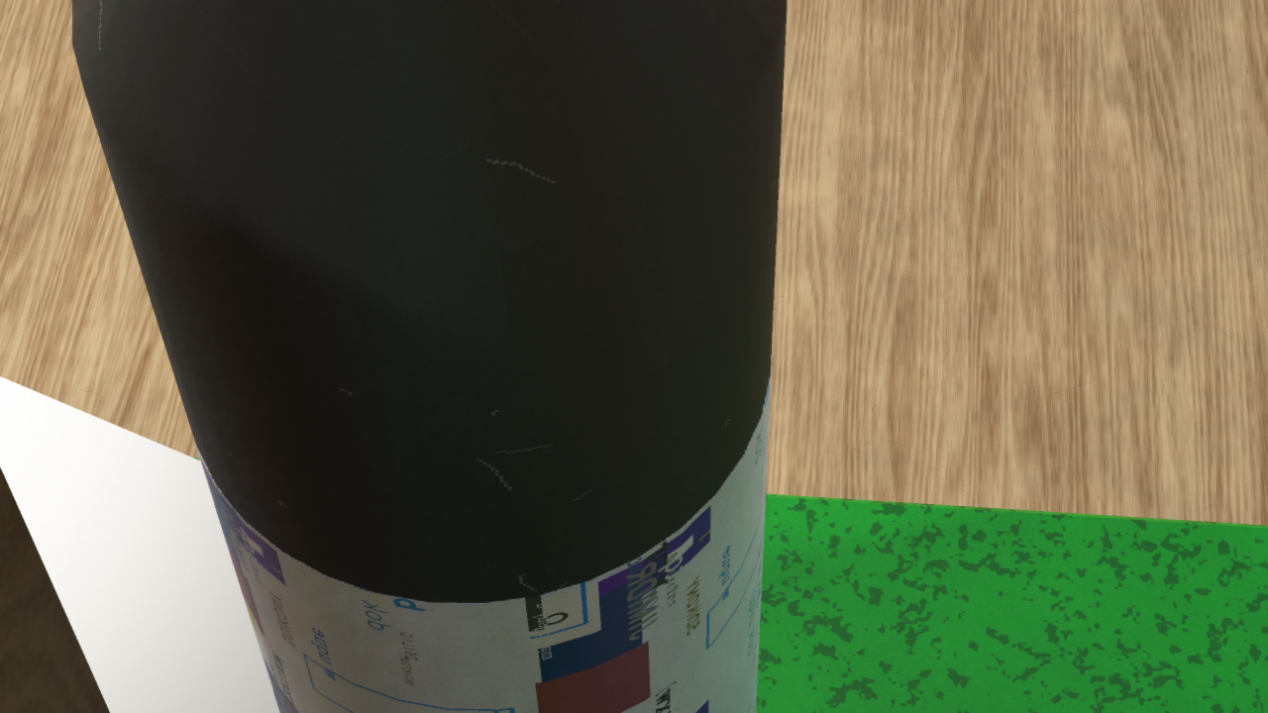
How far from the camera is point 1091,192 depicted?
5.099 ft

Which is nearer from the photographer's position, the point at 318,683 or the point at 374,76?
the point at 374,76

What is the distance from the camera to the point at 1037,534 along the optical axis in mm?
514

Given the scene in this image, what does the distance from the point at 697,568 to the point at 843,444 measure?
1.10 meters

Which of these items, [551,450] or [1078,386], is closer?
[551,450]

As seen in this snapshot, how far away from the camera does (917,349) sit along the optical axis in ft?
4.87

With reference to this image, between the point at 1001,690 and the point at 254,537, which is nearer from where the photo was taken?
the point at 254,537

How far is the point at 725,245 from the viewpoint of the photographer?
11.48 inches

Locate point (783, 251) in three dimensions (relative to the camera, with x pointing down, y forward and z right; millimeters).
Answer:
(-69, 1531, 97)

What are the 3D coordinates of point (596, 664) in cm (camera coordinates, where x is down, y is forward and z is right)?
(4.6, 34.9, -0.6)

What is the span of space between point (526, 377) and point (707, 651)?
10.1 cm

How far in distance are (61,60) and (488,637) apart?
1.38m

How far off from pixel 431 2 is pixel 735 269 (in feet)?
0.21

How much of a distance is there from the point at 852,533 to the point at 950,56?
1.15 meters

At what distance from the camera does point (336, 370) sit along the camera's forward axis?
0.931 feet

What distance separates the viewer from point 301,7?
0.25 meters

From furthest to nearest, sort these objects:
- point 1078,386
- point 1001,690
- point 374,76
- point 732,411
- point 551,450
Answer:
point 1078,386 > point 1001,690 > point 732,411 > point 551,450 > point 374,76

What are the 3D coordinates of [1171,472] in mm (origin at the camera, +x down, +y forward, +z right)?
(71, 1426, 326)

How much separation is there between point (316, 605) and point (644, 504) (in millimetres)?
54

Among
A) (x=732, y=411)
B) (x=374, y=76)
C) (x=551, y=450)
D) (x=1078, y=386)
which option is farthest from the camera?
(x=1078, y=386)

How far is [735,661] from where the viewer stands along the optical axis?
0.39 meters

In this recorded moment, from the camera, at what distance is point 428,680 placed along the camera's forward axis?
347 mm

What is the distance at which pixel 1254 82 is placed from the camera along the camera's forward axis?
63.27 inches
